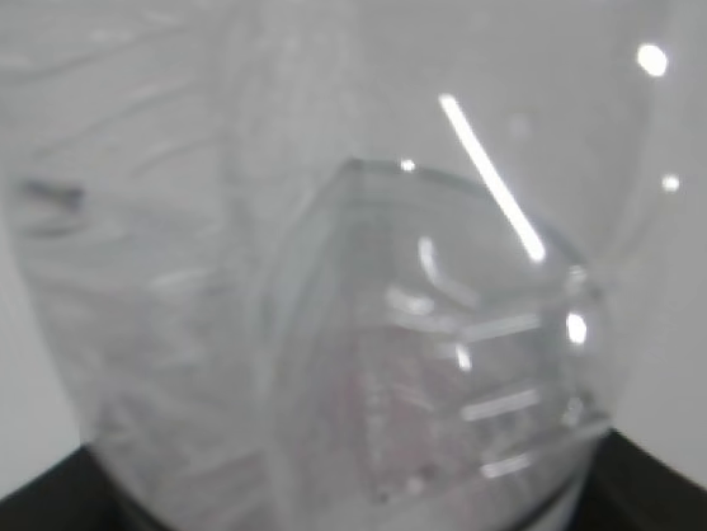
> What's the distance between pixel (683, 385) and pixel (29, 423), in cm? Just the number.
25.9
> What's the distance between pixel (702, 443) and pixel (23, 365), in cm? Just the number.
26.5
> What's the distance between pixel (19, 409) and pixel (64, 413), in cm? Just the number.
1.3
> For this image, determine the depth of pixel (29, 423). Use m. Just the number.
0.198
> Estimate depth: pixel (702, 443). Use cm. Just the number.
26.9
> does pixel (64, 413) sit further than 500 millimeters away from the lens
No
